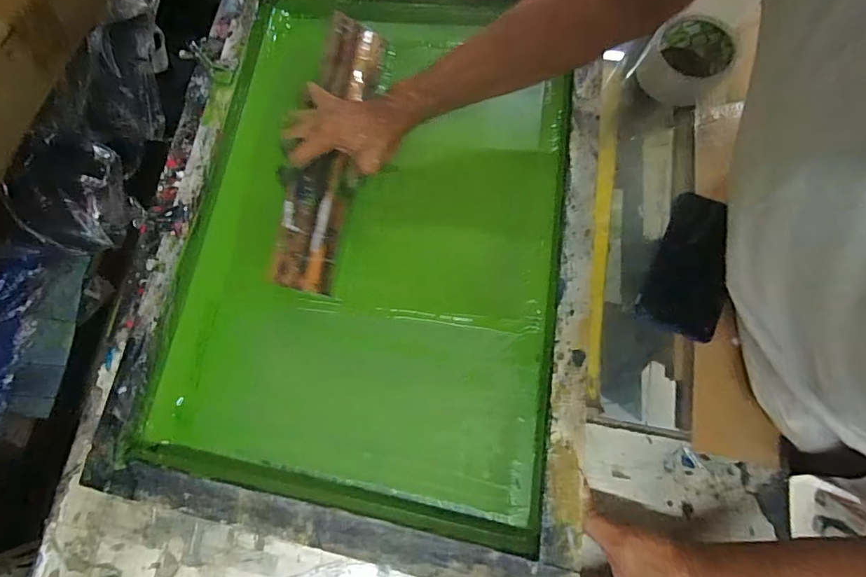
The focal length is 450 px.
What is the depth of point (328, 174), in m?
0.499
